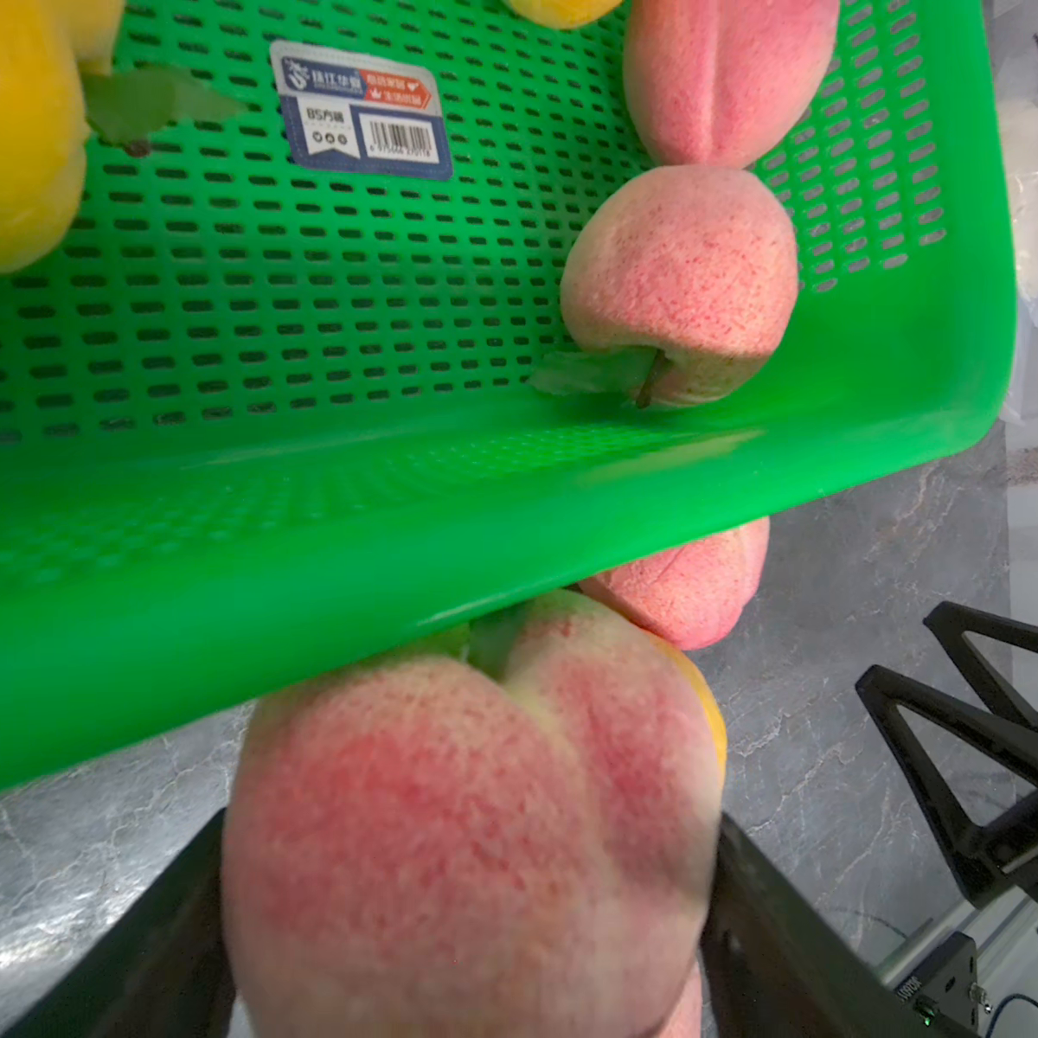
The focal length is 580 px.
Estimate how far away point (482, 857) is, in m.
0.068
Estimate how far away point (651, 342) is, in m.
0.182
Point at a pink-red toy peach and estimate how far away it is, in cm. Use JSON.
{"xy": [724, 62], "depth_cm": 19.2}
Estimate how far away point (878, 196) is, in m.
0.217
